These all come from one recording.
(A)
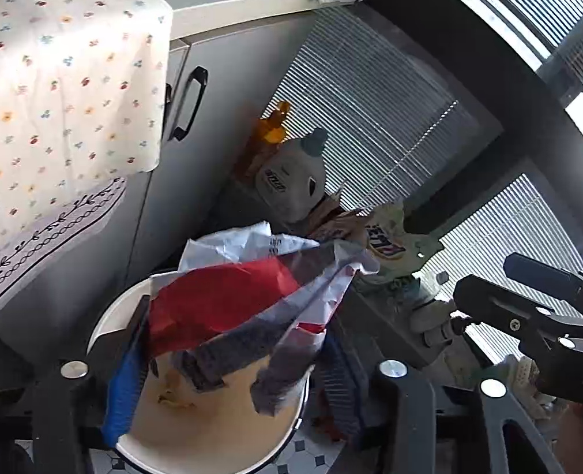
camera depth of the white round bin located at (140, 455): 29.4 cm
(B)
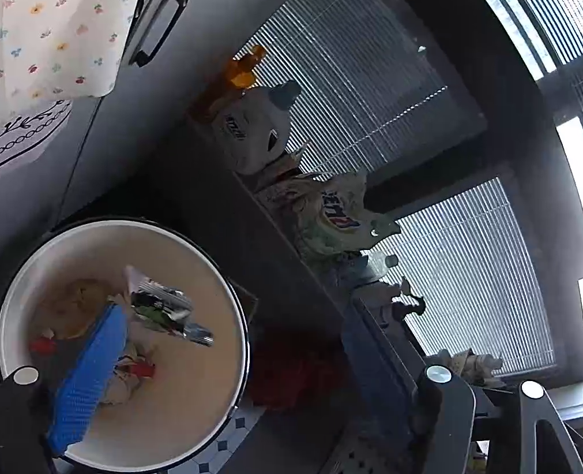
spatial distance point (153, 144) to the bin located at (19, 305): 64.2 cm
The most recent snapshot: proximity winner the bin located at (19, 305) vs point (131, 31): the bin located at (19, 305)
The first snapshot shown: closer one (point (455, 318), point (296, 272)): point (296, 272)
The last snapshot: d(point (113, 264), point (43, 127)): 18.0 cm
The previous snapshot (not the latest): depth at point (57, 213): 29.8 cm
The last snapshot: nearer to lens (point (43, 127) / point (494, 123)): point (43, 127)
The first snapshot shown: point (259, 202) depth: 91.5 cm
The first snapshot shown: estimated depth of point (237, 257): 10.2 cm
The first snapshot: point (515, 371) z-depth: 85.0 cm
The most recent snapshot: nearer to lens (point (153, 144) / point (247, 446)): point (153, 144)
